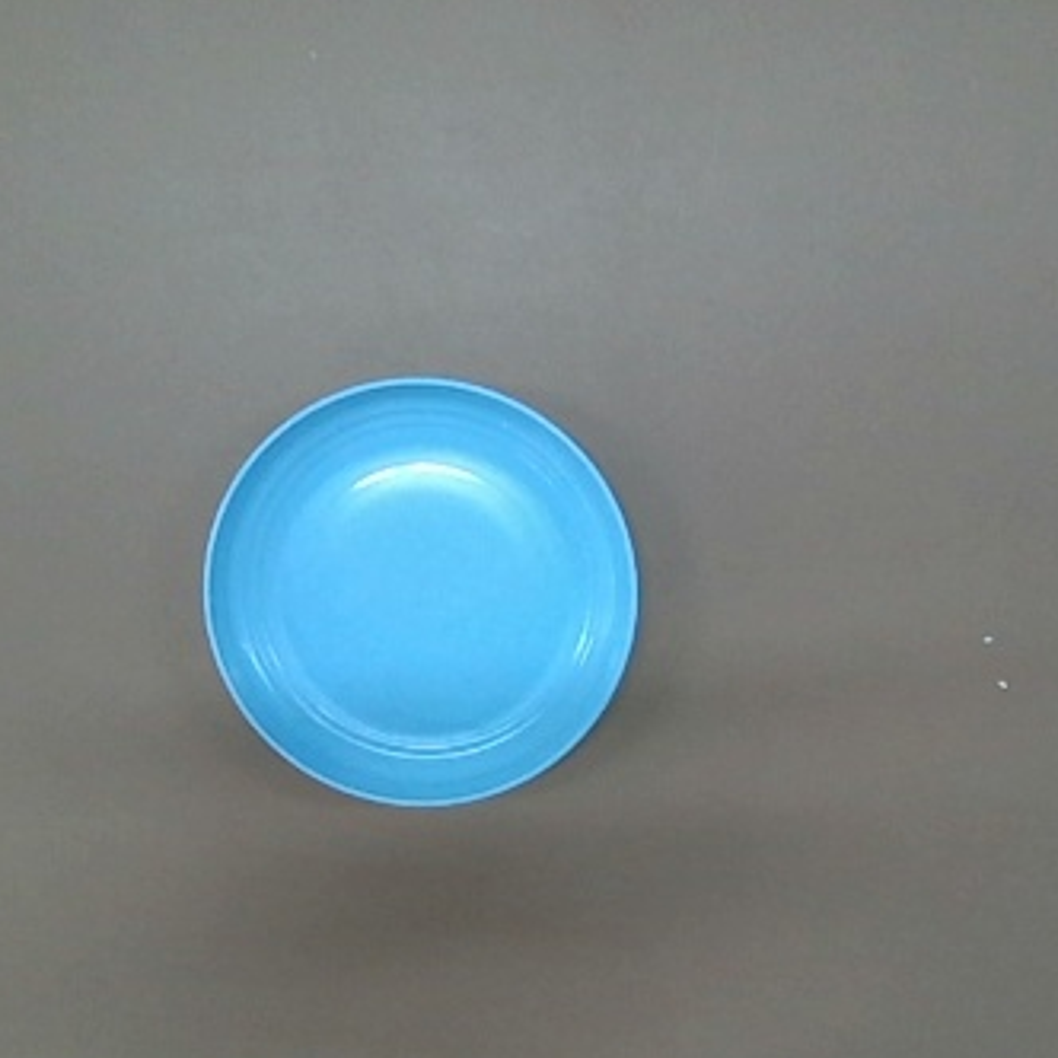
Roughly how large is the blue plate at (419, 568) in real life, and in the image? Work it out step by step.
Physical span ≈ 19.7 cm
Edges: (205, 592), (635, 592)
Span in the image = 635 - 205 = 430 px
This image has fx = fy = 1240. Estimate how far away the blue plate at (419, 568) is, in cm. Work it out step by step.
Distance = focal length · physical span / span in the image = 1240 · 19.7 / 430 = 56.8 cm
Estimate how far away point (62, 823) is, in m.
0.61
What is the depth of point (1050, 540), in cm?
58.9
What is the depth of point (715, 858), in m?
0.62
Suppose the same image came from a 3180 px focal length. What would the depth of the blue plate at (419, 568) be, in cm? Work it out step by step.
Distance = focal length · physical span / span in the image = 3180 · 19.7 / 430 = 145.7 cm
